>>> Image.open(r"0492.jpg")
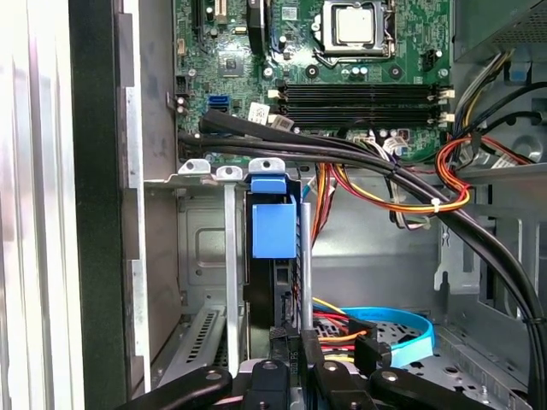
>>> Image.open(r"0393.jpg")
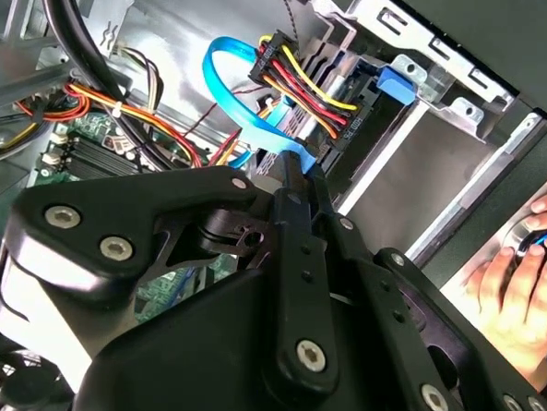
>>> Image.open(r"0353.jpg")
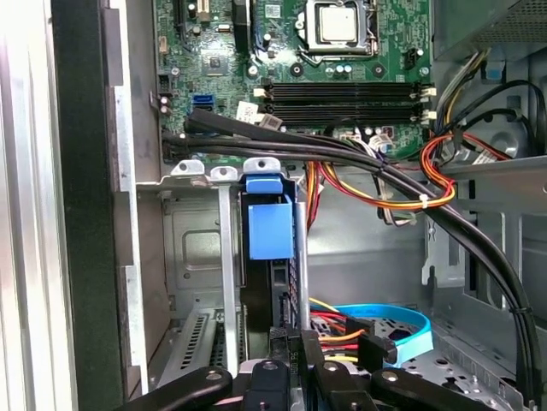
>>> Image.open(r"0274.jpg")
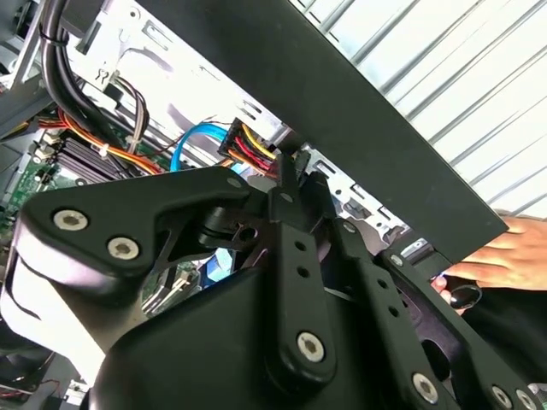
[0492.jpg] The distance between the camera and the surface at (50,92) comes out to 31.4 cm.
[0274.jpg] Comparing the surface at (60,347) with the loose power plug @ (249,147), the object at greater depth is the loose power plug @ (249,147).
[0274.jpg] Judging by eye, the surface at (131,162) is 24.5 cm from the camera.
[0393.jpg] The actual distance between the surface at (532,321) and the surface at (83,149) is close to 45.8 cm.
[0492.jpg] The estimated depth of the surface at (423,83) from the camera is 30.3 cm.
